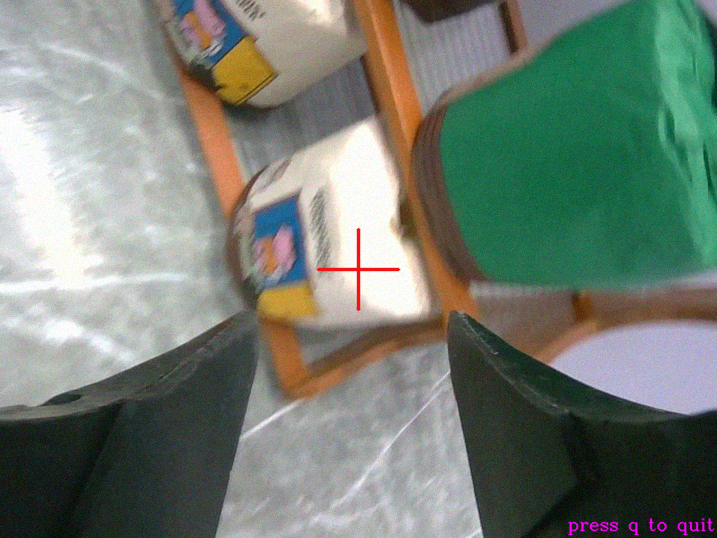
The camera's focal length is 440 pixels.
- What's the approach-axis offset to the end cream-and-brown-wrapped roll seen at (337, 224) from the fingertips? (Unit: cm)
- 7.2 centimetres
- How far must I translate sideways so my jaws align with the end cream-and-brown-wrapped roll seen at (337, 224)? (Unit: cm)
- 0.9 centimetres to the left
